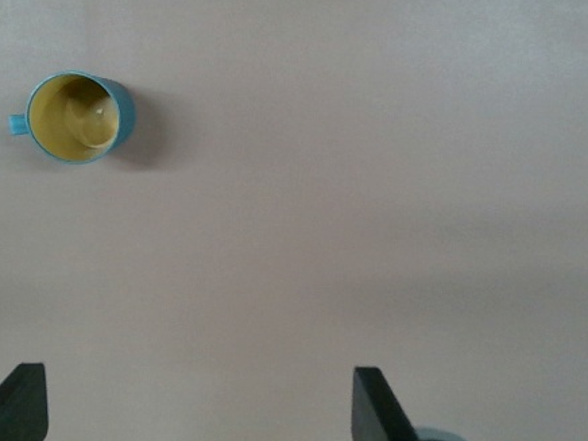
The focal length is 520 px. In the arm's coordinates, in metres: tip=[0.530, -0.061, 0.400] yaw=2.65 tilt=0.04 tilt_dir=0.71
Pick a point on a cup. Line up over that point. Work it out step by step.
Cup: pixel (77, 120)
Going straight down, the gripper lands at: (230, 186)
Offset right in the image ≈ -0.161 m
Offset up in the image ≈ 0.072 m
Image right, in the arm's axes = (cos(yaw), sin(yaw)) = (cos(2.65), sin(2.65)) = (-0.882, 0.472)
Image up, in the arm's axes = (-sin(yaw), cos(yaw)) = (-0.472, -0.882)
Move = offset right × image right + offset up × image up = -0.161 × (-0.882, 0.472) + 0.072 × (-0.472, -0.882) = (0.108, -0.139) m
Goal = tip + move = (0.530, -0.061) + (0.108, -0.139) = (0.638, -0.200) m
Distance to move = √(0.108² + (-0.139)²) = 0.176 m
Lined up before moving (within 0.02 m)? 0.176 ≥ 0.02, so no
